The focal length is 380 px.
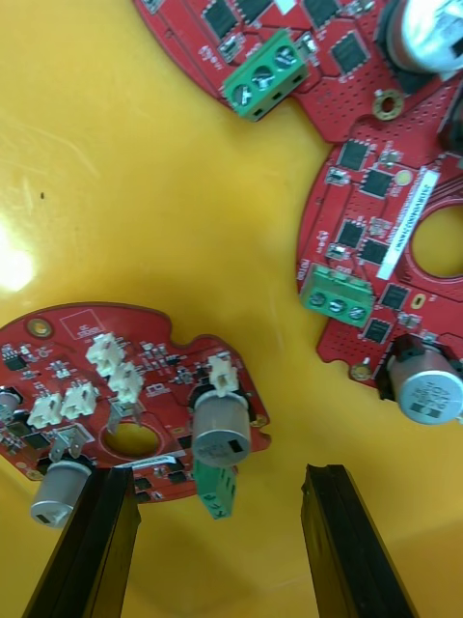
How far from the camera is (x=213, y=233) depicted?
0.338 ft

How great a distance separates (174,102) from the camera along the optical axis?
0.296 ft

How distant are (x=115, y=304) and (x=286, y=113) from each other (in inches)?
2.47

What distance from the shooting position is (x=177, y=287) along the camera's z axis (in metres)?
0.110

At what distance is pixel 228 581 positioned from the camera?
6.55 inches

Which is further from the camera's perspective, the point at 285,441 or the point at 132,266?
the point at 285,441

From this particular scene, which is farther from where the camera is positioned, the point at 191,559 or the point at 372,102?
the point at 191,559

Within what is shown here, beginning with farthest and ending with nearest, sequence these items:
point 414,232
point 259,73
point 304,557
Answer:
1. point 304,557
2. point 414,232
3. point 259,73

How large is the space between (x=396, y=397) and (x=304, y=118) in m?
0.072

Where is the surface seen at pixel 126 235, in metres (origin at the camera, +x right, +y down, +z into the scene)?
(-0.026, -0.018, 0.105)

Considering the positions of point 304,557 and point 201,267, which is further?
point 304,557

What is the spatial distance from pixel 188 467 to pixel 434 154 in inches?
4.73

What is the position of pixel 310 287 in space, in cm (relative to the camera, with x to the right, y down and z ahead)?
(2.1, -0.3, 9.3)

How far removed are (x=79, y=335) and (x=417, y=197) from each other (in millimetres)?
92

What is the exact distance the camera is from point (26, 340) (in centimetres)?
10.1

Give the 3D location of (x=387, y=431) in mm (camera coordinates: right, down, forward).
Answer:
(56, 45, 128)

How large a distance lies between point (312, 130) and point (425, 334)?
6.2 centimetres

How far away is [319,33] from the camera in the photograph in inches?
3.09

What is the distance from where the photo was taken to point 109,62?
0.087 meters

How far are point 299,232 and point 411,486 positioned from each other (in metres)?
0.106

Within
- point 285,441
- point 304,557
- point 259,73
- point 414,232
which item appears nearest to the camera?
point 259,73

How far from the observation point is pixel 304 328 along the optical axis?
11.3cm

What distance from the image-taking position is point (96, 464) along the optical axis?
0.431ft
